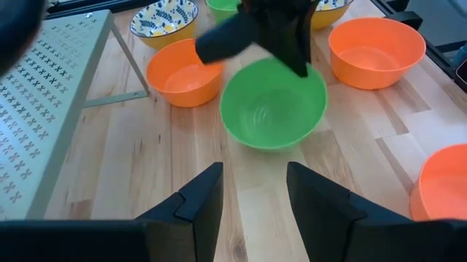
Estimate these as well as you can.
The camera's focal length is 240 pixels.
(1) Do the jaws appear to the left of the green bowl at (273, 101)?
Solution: yes
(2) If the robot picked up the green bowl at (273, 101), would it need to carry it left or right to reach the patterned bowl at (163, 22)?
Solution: left
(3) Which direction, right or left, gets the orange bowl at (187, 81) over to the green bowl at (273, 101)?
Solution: right
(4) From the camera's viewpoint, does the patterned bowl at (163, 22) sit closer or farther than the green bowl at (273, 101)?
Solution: farther
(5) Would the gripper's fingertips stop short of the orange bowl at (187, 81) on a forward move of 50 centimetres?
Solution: no
